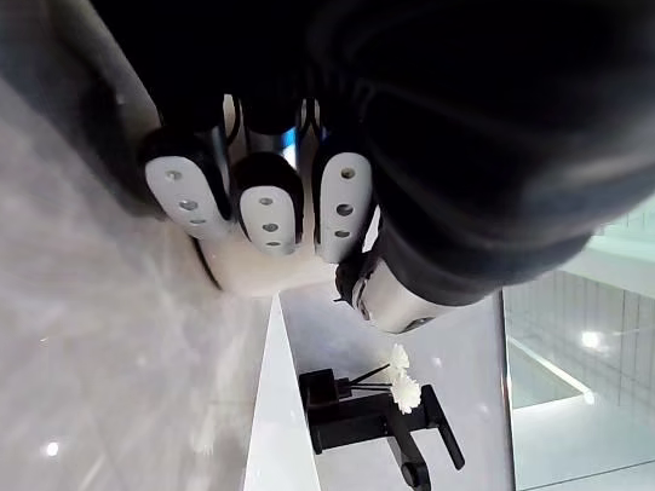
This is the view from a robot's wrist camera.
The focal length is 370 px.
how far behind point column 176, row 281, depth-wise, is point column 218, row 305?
Around 35 mm
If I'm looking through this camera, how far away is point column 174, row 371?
Around 107 mm
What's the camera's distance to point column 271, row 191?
Around 90 mm
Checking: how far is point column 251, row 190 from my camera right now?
Around 89 mm
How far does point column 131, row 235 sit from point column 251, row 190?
Around 34 mm
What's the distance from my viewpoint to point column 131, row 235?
Around 94 mm
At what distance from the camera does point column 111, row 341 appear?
Around 82 mm
